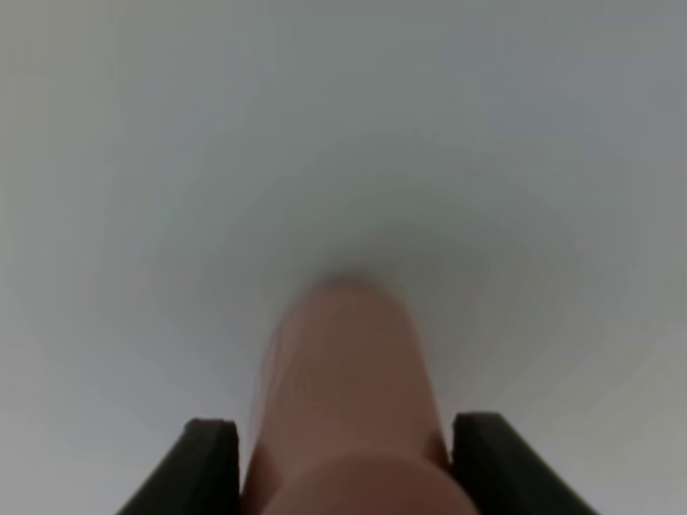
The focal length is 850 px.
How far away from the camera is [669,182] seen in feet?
0.56

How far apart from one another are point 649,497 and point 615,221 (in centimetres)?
6.0

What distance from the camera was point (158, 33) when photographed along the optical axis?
0.17 m

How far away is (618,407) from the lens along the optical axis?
0.18 metres

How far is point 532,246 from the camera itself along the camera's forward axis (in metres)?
0.17

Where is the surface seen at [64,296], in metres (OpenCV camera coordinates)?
(-0.059, 0.008, 0.178)

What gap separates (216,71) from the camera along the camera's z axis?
0.17m

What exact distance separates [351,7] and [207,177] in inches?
1.74

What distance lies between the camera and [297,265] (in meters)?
0.18

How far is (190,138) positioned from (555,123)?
7.3cm

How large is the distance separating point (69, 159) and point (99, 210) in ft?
0.04

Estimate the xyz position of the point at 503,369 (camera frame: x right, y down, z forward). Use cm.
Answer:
(3.3, 2.3, 18.1)

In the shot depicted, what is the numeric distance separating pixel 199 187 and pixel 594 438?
0.10m

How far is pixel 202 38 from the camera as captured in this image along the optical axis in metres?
0.17

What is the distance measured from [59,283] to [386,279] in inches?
2.69

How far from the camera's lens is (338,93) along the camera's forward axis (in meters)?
0.17

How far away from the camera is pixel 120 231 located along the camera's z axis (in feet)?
0.57

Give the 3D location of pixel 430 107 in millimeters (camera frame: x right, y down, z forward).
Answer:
(17, -30, 170)
